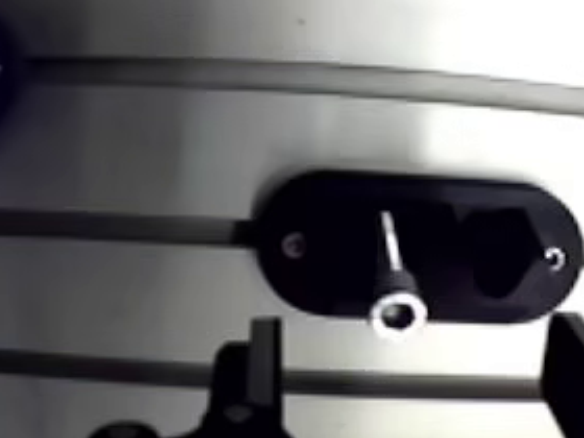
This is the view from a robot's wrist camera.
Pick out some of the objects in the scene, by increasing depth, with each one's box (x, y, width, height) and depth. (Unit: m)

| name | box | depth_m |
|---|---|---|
| silver metal bolt | [369, 211, 59, 129] | 0.206 |
| black oval plate | [252, 171, 332, 152] | 0.219 |

